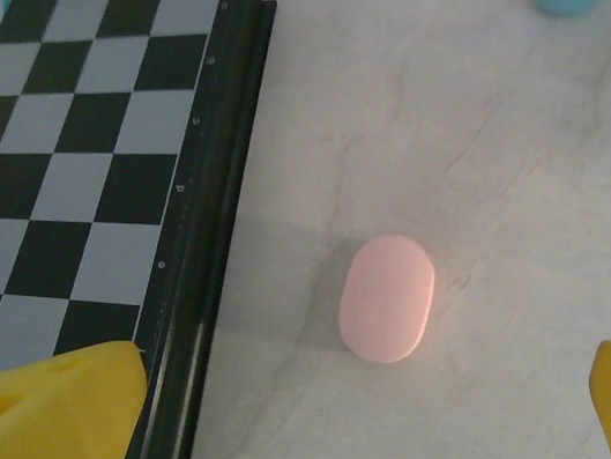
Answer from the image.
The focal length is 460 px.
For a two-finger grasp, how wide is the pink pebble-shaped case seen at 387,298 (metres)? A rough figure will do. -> ~0.04 m
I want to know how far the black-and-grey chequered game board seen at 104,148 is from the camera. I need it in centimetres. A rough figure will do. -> ~25 cm
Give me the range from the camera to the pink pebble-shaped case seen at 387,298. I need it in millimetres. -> ~211 mm
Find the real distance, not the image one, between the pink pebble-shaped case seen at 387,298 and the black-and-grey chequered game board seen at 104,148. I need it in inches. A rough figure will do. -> ~7 in
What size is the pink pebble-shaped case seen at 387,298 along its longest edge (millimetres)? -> ~59 mm
